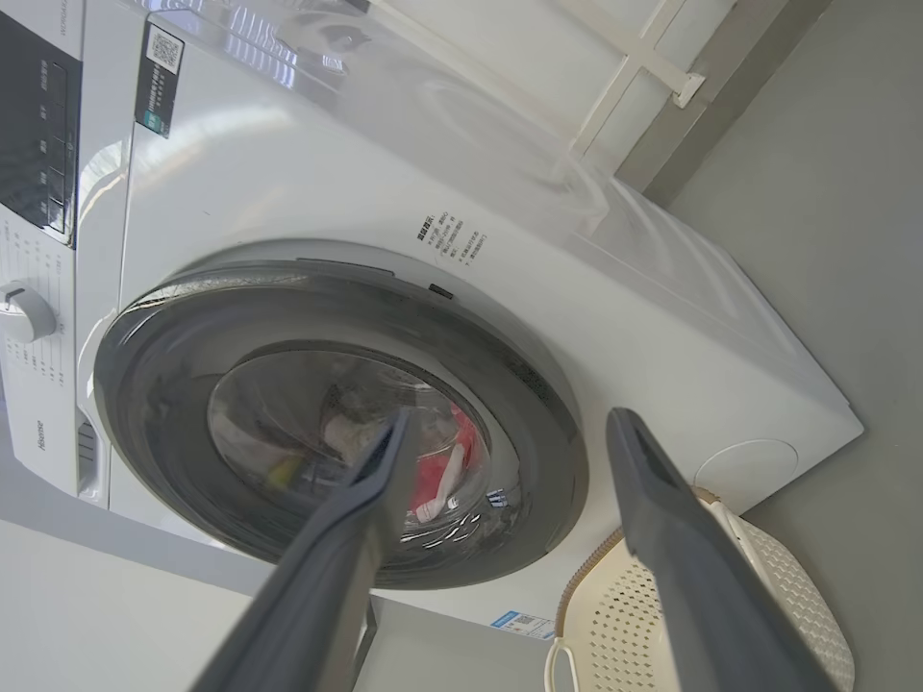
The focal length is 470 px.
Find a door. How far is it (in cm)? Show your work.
Pixel: (162, 383)
Opposite edges: (96, 362), (584, 475)
Size in the image = √((584 − 96)² + (475 − 362)²) = 501 px
Actual size ≈ 40.7 cm
Depth = focal length × actual size / size in the image = 470 × 40.7 / 501 = 38.2 cm
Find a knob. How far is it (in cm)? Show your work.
Pixel: (20, 311)
Opposite edges: (8, 283), (33, 340)
Size in the image = √((33 − 8)² + (340 − 283)²) = 62 px
Actual size ≈ 5.1 cm
Depth = focal length × actual size / size in the image = 470 × 5.1 / 62 = 38.7 cm
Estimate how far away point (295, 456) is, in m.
0.561
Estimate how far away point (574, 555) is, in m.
0.581
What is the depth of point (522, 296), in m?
0.362
